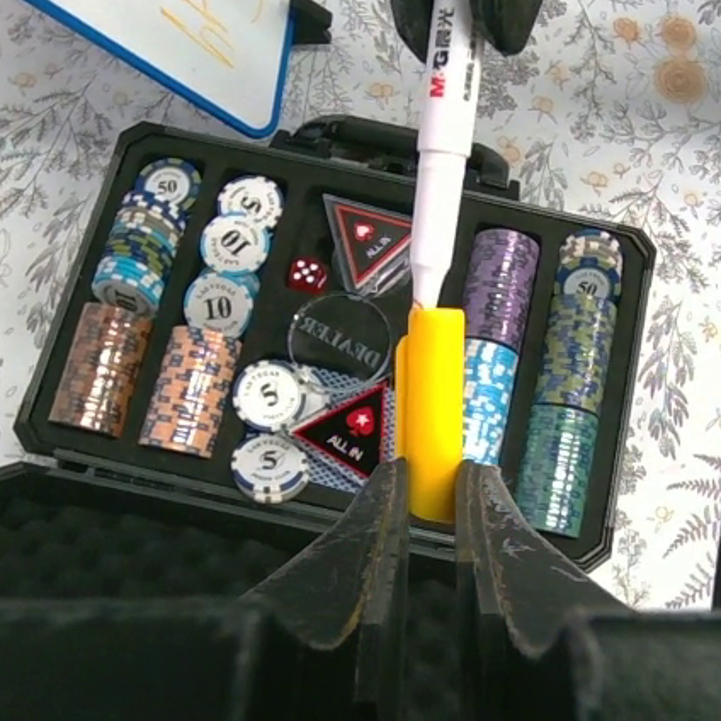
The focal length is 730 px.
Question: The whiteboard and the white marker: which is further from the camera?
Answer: whiteboard

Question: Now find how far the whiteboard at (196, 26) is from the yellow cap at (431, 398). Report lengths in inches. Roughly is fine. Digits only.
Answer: 16

